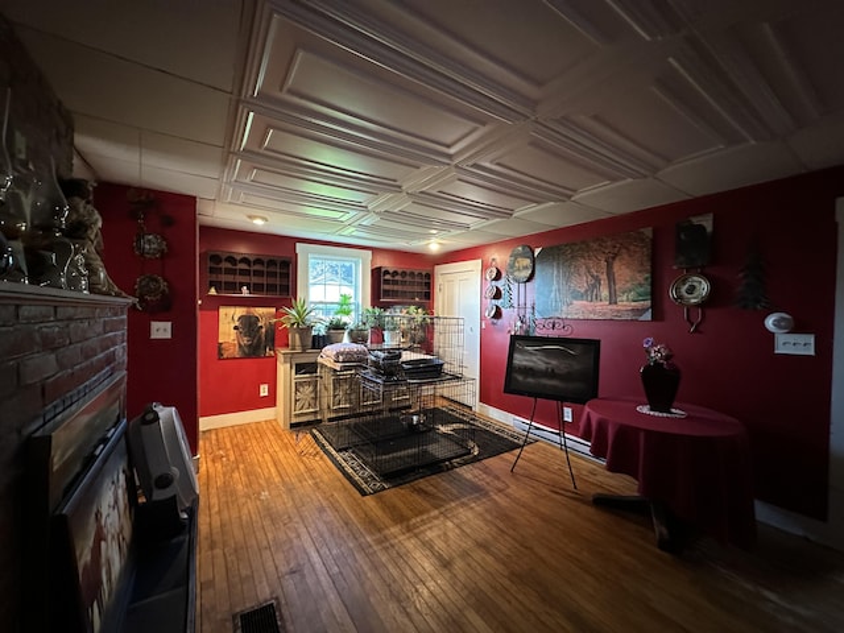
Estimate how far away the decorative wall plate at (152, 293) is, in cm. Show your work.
Opposite edges: (152, 274), (152, 313)
Physical size ~ 29.0 cm
Apparent size = 313 - 274 = 39 px
Focal length ~ 340 px
Distance = focal length * physical size / apparent size = 340 * 29.0 / 39 = 252.8 cm
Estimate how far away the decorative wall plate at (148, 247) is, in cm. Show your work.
Opposite edges: (133, 245), (167, 245)
Physical size ~ 25.1 cm
Apparent size = 167 - 133 = 34 px
Distance = focal length * physical size / apparent size = 340 * 25.1 / 34 = 251.0 cm
